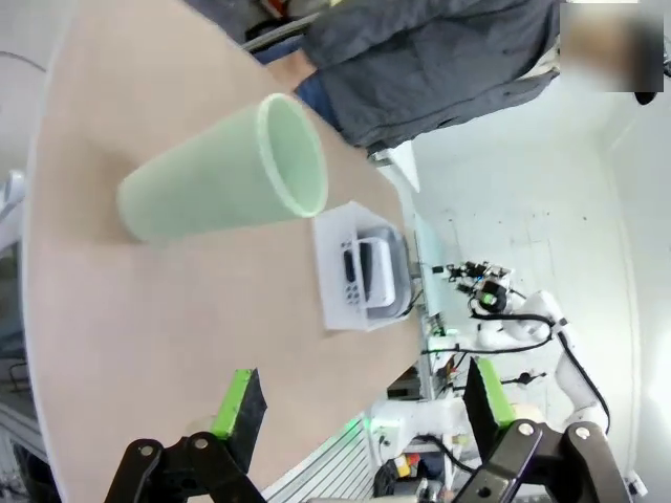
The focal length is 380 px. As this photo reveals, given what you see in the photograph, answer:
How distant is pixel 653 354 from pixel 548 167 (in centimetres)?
203.8

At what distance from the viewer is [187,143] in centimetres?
25.2

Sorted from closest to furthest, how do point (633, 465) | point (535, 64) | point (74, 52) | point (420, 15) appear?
point (74, 52) → point (420, 15) → point (535, 64) → point (633, 465)

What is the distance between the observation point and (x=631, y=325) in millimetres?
2682

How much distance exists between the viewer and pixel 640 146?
231.0 cm

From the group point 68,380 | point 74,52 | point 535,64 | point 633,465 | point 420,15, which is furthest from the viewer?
point 633,465

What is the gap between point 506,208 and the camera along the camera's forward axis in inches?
130.70

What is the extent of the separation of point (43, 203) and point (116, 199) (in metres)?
0.072

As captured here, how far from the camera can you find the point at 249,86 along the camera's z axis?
505mm

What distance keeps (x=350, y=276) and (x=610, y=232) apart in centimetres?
339.2

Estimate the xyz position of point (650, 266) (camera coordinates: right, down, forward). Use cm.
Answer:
(269.1, 8.0, 245.6)

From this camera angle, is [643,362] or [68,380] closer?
[68,380]

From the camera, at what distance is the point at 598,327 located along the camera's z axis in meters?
2.832

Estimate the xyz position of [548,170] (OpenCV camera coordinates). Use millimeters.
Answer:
(2028, -831, 3173)

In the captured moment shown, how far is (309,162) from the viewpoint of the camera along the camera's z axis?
0.951 ft

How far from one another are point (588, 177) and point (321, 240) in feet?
11.367

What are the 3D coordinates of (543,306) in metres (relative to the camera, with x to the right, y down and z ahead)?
(0.621, 0.148, 1.017)

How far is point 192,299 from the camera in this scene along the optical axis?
13.99 inches

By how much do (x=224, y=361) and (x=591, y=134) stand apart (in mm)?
3861

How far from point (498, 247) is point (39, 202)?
11.645ft

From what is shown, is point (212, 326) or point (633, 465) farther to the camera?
point (633, 465)

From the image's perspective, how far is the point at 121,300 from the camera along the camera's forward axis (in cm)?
27.6

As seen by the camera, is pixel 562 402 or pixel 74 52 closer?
pixel 74 52
